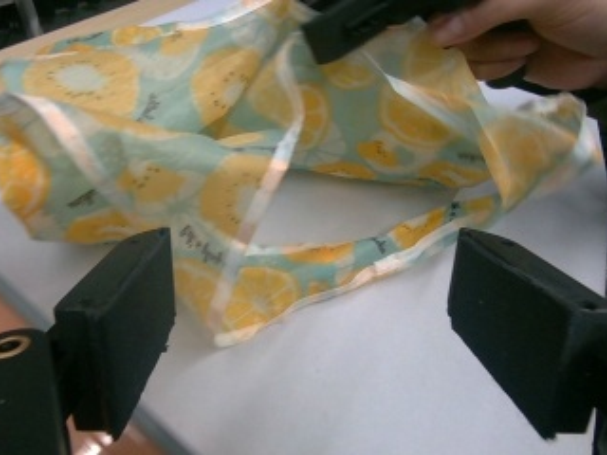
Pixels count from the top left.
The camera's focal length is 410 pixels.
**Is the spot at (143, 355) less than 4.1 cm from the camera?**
No.

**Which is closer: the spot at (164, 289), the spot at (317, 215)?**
The spot at (164, 289).

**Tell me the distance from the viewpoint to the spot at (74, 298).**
Approx. 6.6 cm.

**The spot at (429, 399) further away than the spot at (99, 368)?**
Yes.

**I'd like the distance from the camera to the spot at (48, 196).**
Approx. 18.1 cm.

